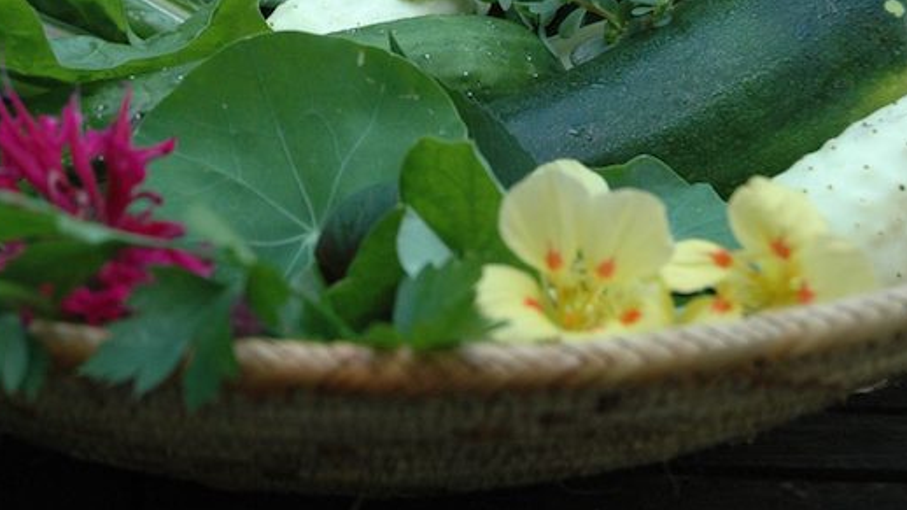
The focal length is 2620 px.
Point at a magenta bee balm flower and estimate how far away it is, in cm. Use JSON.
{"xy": [81, 191], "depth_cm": 69.6}
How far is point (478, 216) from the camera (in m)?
0.717
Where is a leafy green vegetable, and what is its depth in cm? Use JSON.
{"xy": [293, 135], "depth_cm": 76.4}
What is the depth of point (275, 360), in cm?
65.9
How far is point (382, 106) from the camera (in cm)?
76.6
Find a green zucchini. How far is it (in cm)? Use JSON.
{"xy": [734, 76], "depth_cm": 85.7}
